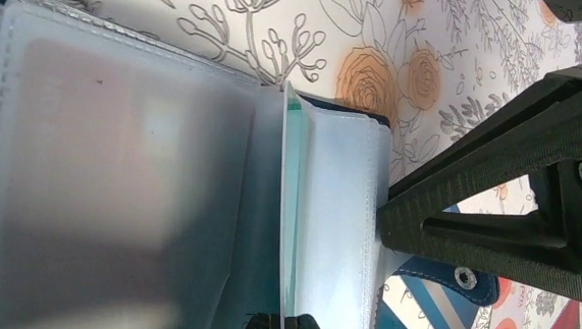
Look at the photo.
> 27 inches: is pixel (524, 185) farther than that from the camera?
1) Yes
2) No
2
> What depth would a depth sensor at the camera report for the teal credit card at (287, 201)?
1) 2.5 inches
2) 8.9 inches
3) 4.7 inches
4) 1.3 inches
3
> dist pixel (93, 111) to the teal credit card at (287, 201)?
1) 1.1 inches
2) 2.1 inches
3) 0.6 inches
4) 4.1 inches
2
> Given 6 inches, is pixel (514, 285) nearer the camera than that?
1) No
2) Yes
1
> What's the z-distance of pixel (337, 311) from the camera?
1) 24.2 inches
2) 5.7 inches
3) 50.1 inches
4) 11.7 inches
2
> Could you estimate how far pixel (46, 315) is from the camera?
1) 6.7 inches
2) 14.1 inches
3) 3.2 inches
3
